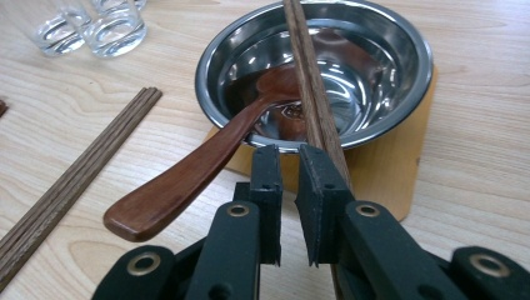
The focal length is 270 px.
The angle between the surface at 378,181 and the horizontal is 1 deg.
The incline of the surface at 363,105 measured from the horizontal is 47 deg.
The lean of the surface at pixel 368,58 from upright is 43 deg.
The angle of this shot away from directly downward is 35 deg.
